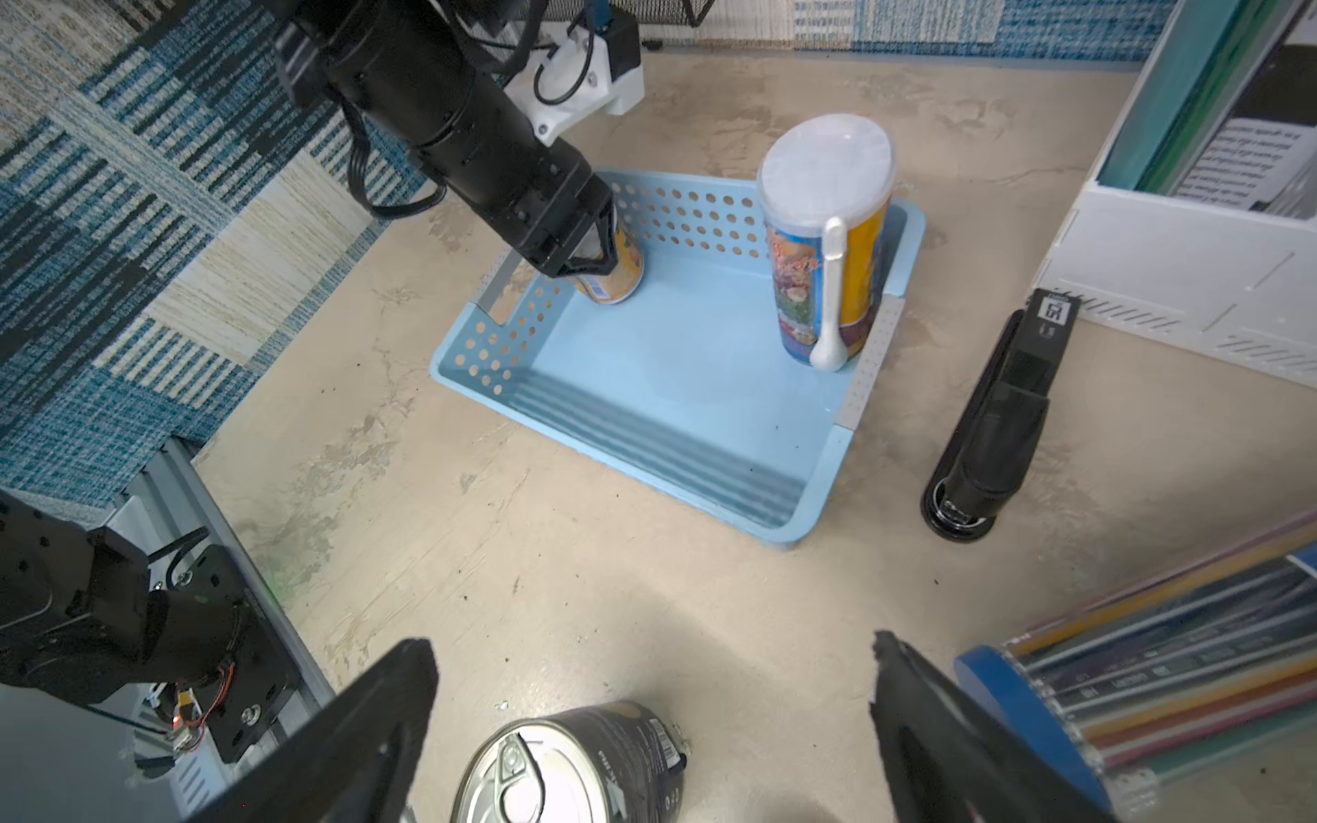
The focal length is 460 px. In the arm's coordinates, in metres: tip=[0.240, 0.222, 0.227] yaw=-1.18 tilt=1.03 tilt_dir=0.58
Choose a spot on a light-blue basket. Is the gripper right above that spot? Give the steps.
Light-blue basket: at (665, 381)
Where the gripper would land: (763, 694)
Offset right in the picture ≈ -0.055 m
Offset up in the picture ≈ 0.209 m
Picture right, in the arm's axes = (cos(yaw), sin(yaw)) = (cos(-1.18), sin(-1.18)) = (0.381, -0.925)
Picture up, in the arm's axes = (-sin(yaw), cos(yaw)) = (0.925, 0.381)
Move = offset right · picture right + offset up · picture up = -0.055 · (0.381, -0.925) + 0.209 · (0.925, 0.381) = (0.172, 0.131) m
New position = tip + move = (0.240, 0.222) + (0.172, 0.131) = (0.412, 0.353) m
Length of the move = √(0.172² + 0.131²) = 0.216 m
Lined up (within 0.02 m)? 0.216 ≥ 0.02, so no
